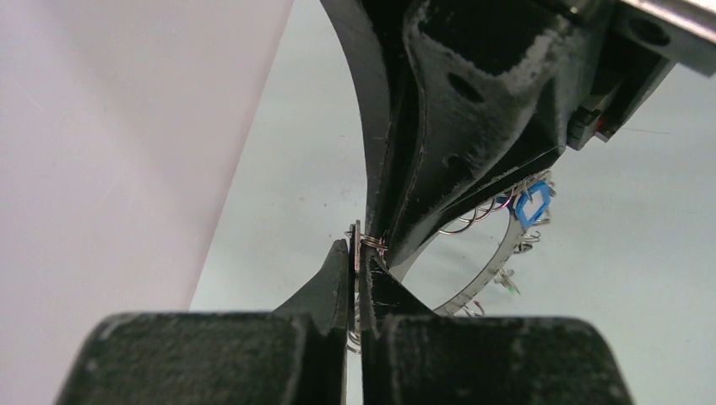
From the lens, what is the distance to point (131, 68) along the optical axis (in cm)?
53.0

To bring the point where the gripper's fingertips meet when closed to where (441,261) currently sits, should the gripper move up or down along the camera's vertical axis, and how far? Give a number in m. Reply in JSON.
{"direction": "down", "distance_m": 0.047}

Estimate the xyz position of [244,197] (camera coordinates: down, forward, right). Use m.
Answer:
(-0.011, 0.646, -0.207)

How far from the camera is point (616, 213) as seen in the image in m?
0.320

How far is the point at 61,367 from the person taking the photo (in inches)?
21.46

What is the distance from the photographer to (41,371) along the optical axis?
529 mm

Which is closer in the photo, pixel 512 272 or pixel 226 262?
pixel 512 272

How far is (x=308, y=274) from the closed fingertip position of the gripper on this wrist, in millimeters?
385

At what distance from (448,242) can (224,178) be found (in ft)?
1.495

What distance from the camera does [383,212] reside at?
0.132m

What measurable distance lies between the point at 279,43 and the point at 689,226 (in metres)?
0.670

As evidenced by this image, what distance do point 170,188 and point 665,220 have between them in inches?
25.79

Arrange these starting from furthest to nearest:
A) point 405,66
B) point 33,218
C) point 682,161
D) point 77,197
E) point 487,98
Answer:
1. point 77,197
2. point 33,218
3. point 682,161
4. point 405,66
5. point 487,98

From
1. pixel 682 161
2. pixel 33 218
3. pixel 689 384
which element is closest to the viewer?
pixel 689 384

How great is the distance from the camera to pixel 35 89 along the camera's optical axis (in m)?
0.458

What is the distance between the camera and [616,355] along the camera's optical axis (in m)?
0.299

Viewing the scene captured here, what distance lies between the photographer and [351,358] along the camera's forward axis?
7.9cm

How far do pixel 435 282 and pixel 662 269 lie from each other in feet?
0.659

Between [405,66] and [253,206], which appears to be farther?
[253,206]

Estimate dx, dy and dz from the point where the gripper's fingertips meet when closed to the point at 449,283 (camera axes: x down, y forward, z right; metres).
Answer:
(0.068, 0.247, 0.099)

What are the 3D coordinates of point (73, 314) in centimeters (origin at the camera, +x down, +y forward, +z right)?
(16.8, 54.1, -43.3)

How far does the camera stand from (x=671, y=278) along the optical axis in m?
0.290

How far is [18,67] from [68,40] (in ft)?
0.216

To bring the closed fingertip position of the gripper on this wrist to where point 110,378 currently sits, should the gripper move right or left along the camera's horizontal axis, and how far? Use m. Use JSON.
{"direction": "left", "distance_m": 0.020}

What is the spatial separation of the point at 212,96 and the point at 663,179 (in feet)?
2.071

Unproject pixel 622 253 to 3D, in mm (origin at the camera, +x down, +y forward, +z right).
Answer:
(44, 312, 227)

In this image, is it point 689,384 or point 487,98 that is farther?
point 689,384
